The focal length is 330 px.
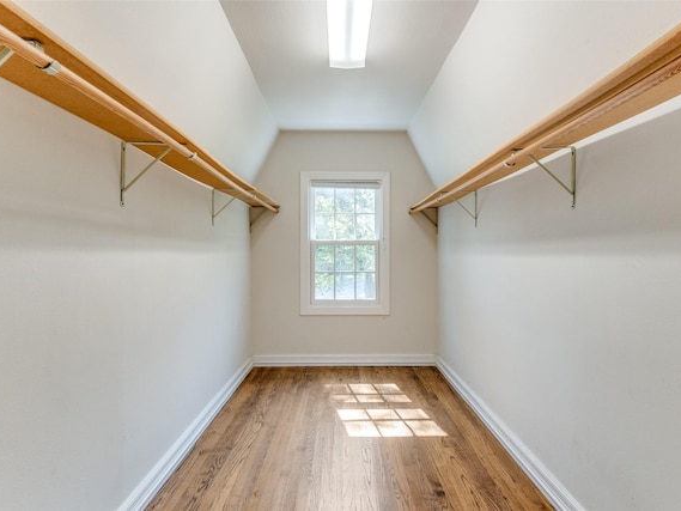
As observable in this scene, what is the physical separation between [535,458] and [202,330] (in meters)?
2.06

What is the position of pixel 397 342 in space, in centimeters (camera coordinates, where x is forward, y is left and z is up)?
(347, -60, -91)

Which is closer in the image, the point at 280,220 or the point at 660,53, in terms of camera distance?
the point at 660,53

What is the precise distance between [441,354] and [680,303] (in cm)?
250

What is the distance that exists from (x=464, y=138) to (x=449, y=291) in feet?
4.69

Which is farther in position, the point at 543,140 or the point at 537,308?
the point at 537,308

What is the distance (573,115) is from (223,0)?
1.60 metres

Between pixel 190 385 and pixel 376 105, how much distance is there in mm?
2465

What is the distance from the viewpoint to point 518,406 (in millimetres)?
1854

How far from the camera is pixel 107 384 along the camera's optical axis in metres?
1.31

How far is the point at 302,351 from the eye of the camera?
3477 mm

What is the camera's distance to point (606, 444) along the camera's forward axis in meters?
1.23

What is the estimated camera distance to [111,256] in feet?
4.40

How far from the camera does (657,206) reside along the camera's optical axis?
1.04 m

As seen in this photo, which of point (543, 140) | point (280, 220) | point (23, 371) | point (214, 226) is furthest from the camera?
point (280, 220)

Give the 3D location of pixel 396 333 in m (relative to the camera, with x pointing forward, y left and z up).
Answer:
(3.47, -0.59, -0.81)

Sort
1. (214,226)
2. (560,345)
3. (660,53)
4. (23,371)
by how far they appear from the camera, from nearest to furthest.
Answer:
(660,53)
(23,371)
(560,345)
(214,226)

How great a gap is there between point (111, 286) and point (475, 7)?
207 centimetres

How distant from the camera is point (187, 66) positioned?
1.55 metres

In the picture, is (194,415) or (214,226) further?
(214,226)

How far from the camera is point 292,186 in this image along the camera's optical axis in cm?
347

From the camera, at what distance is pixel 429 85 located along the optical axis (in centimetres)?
241

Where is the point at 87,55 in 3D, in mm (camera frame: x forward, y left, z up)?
(1093, 807, 640)
